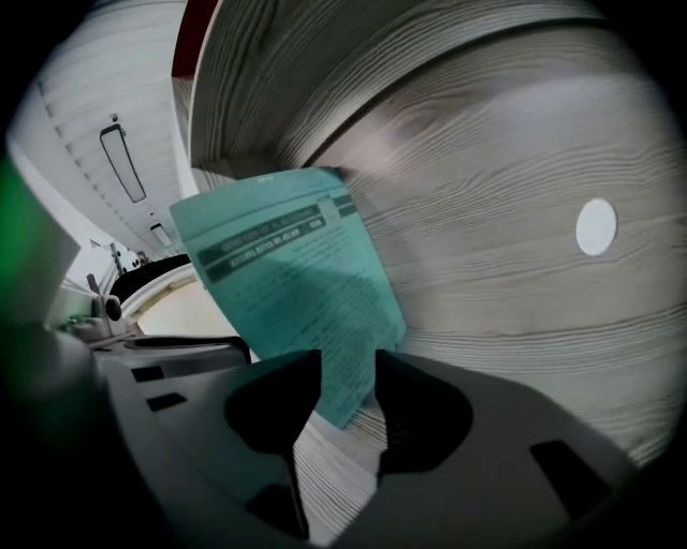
Measured from the camera, the farther of the spot at (331, 407) and the spot at (492, 216) is the spot at (331, 407).
From where the picture was taken, the spot at (480, 230) is about 11.9 cm away.
The spot at (333, 347) and the spot at (277, 367) differ in depth, and the closer of them is the spot at (277, 367).
The range from the camera to the spot at (468, 308) is 15.9 cm.
In this image, the depth of the spot at (452, 147) is roughly 9.9 cm.
Going straight from the spot at (480, 230) to the spot at (331, 407) covers 21.8 cm.
